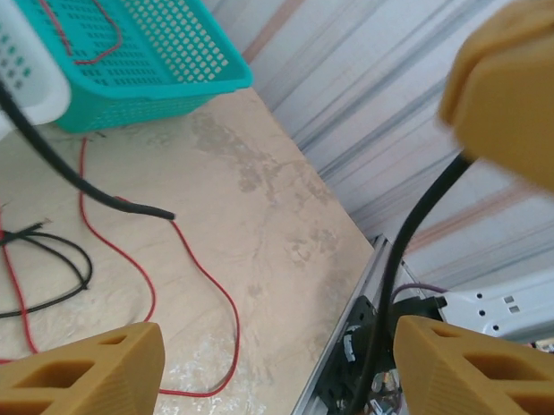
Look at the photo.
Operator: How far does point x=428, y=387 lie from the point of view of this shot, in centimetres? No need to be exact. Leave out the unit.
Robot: 7
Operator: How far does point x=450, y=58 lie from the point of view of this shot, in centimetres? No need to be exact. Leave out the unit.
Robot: 58
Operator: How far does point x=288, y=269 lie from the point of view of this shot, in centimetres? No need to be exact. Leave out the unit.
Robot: 49
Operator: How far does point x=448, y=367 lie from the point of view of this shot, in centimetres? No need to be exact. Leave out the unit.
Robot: 7
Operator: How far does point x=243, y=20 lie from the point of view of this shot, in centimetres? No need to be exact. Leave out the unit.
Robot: 71
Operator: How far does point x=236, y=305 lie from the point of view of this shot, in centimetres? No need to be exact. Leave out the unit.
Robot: 40
